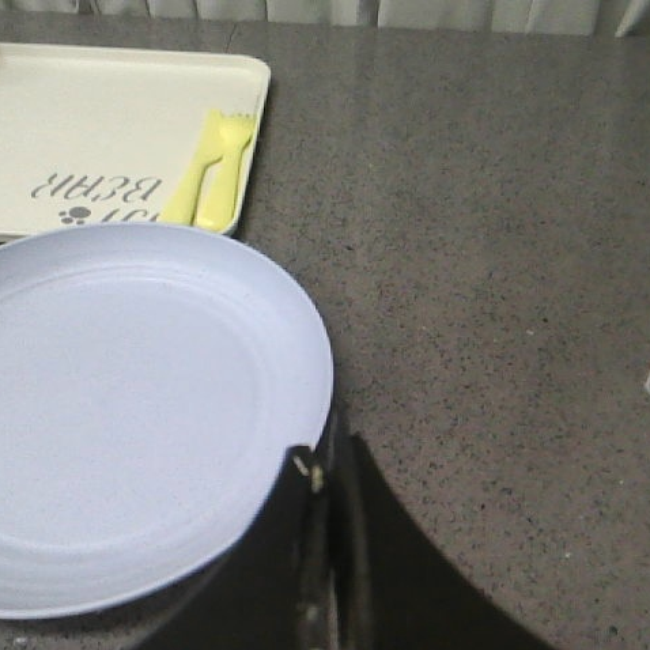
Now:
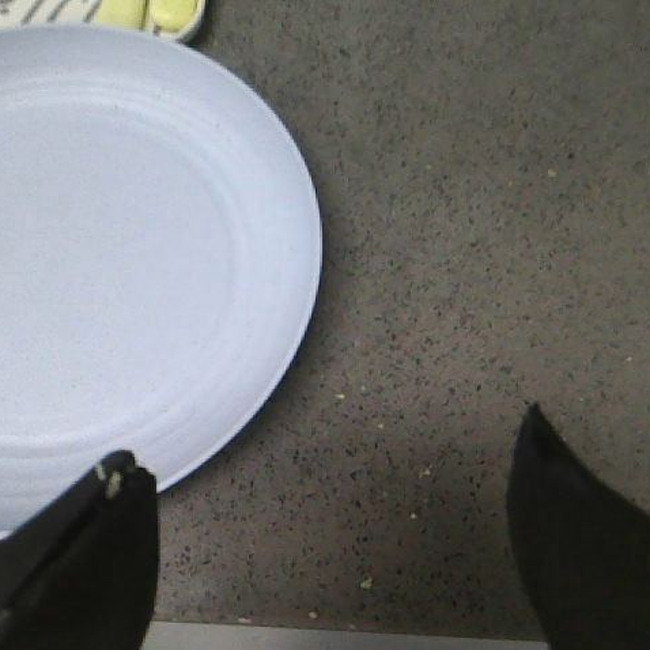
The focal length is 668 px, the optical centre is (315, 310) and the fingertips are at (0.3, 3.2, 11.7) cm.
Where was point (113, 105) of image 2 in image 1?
[162, 282]
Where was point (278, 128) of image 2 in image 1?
[300, 296]
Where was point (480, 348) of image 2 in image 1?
[481, 472]
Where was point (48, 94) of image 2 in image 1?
[110, 275]
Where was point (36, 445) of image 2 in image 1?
[69, 553]
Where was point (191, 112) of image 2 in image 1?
[226, 286]
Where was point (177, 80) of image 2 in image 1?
[217, 263]
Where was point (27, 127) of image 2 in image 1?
[90, 299]
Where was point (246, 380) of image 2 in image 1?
[264, 494]
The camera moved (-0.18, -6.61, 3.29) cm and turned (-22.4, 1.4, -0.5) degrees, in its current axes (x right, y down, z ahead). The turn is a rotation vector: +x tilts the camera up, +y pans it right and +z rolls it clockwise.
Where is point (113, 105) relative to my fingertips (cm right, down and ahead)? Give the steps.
Same point in image 1: (162, 282)
Lens distortion: small
With the camera's turn undone = (162, 282) rotated by (22.4, -1.4, 0.5) degrees = (130, -1)
Shift in y = -1 - 105 = -106 px
Pixels from centre = -1 - 310 = -311 px
Depth = (focal length * move down - pixels from centre * move ahead) / shift = (668 * (-6.61) - (-311) * 3.29) / (-106) = (-4415.48 - (-1023.19)) / (-106) = -3392.29 / (-106) = 32.0 cm
Right of the camera = (x - centre x) * depth / focal length = (113 - 315) * 32.0 / 668 = -9.7 cm
Down from the camera = (y - centre y) * depth / focal length = (105 - 310) * 32.0 / 668 = -9.8 cm
From the fingertips = (right, down, depth) - fingertips = (-9.7, -9.8, 32.0) - (0.3, 3.2, 11.7) = (-10.0, -13.0, 20.3) cm
Is that point where the fingertips would close? no
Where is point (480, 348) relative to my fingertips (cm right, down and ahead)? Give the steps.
Same point in image 1: (481, 472)
Lens distortion: small
With the camera's turn undone = (481, 472) rotated by (22.4, -1.4, 0.5) degrees = (461, 208)
Shift in y = 208 - 348 = -140 px
Pixels from centre = 208 - 310 = -102 px
Depth = (focal length * move down - pixels from centre * move ahead) / shift = (668 * (-6.61) - (-102) * 3.29) / (-140) = (-4415.48 - (-335.58)) / (-140) = -4079.9 / (-140) = 29.1 cm
Right of the camera = (x - centre x) * depth / focal length = (480 - 315) * 29.1 / 668 = 7.2 cm
Down from the camera = (y - centre y) * depth / focal length = (348 - 310) * 29.1 / 668 = 1.7 cm
From the fingertips = (right, down, depth) - fingertips = (7.2, 1.7, 29.1) - (0.3, 3.2, 11.7) = (6.9, -1.5, 17.4) cm
Is that point where the fingertips would close? no
